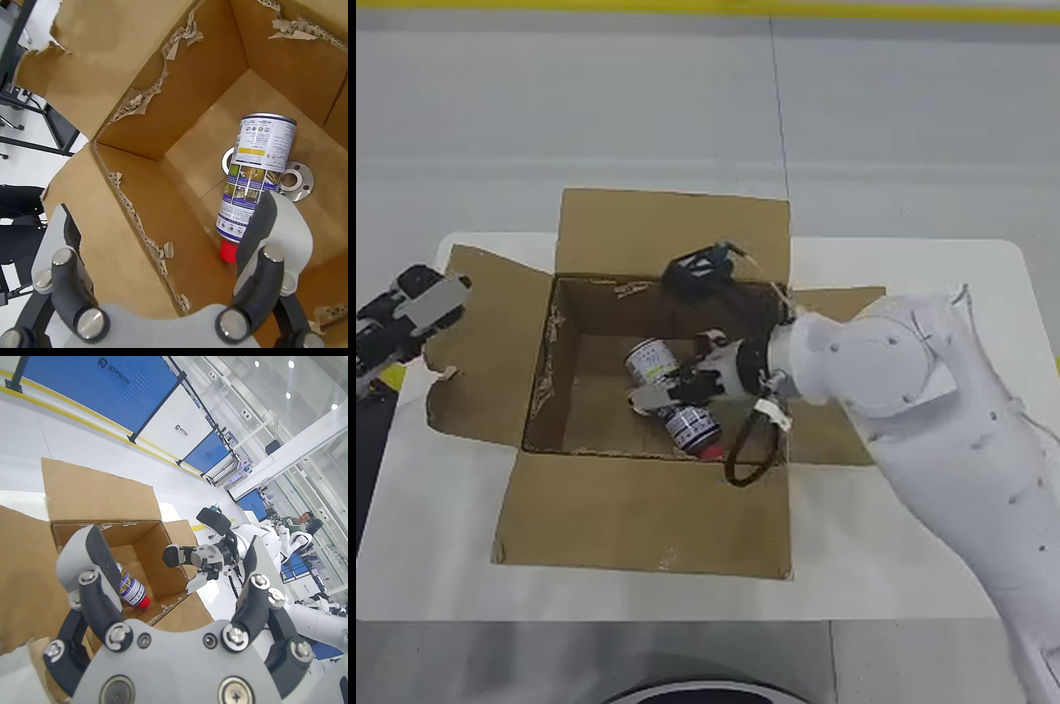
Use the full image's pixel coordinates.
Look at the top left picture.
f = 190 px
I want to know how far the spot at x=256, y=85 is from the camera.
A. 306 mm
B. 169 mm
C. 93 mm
A. 306 mm
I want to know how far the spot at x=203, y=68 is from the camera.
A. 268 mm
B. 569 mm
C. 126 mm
A. 268 mm
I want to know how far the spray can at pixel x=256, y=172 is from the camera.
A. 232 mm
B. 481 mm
A. 232 mm
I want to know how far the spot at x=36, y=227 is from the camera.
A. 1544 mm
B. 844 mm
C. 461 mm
B. 844 mm
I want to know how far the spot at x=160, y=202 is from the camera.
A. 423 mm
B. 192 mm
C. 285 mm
C. 285 mm
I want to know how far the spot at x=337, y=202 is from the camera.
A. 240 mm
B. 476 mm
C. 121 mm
A. 240 mm
